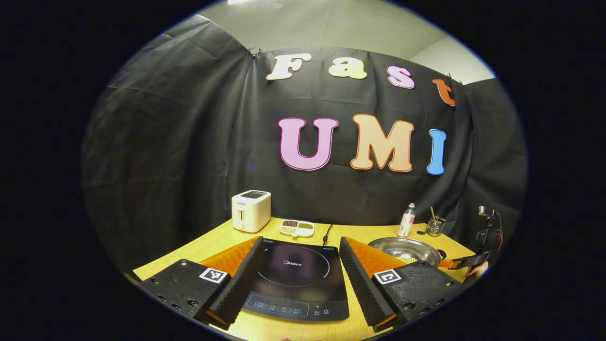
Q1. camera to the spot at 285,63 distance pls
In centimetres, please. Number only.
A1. 70.1

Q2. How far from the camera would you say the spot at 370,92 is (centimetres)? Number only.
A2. 61.1

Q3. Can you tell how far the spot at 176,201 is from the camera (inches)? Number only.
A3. 17.6

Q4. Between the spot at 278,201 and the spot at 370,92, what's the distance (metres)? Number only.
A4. 0.803

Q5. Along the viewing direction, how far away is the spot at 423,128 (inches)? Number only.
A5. 22.8

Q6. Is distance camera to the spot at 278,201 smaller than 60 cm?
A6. no

